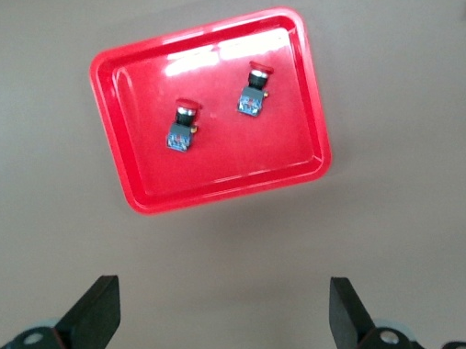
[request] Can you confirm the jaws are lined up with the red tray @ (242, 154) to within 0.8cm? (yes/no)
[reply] no
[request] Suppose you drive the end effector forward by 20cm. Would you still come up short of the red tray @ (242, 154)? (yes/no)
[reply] yes
